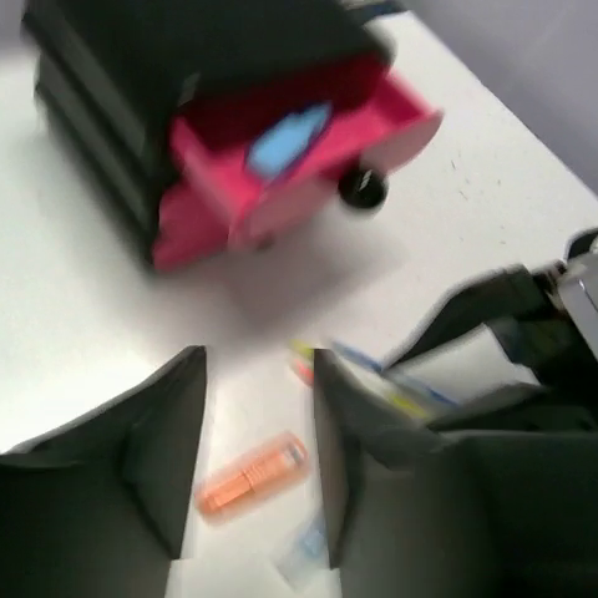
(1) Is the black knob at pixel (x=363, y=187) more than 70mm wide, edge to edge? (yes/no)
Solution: no
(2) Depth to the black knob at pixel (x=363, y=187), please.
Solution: It's 28.9cm away.
